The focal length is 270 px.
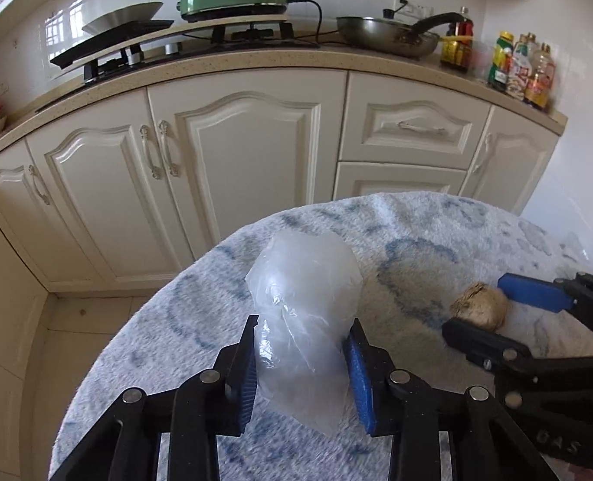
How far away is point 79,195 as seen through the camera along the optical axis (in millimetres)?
517

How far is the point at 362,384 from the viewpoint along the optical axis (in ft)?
0.253

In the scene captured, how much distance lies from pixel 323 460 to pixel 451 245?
0.160 metres

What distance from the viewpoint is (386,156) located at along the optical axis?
56.0 cm

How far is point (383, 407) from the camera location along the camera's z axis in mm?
66

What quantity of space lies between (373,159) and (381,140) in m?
0.047

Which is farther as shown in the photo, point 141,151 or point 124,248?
point 124,248

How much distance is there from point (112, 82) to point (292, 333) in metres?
0.548

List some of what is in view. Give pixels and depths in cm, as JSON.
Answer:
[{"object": "desk", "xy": [431, 232], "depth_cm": 18.6}, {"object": "bag", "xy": [306, 301], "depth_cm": 10.2}]

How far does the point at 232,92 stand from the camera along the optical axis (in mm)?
434

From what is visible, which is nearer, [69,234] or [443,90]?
[443,90]

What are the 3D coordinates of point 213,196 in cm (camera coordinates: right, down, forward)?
(-18.3, -9.8, 59.0)

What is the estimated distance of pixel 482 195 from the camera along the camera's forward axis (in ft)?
2.161

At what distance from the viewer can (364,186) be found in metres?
0.611

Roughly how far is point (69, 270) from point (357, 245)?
0.951 m

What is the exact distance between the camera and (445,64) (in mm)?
591

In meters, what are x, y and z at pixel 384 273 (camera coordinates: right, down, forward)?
(0.052, 0.019, 0.159)

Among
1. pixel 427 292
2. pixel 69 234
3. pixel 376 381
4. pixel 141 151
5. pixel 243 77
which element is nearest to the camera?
pixel 376 381
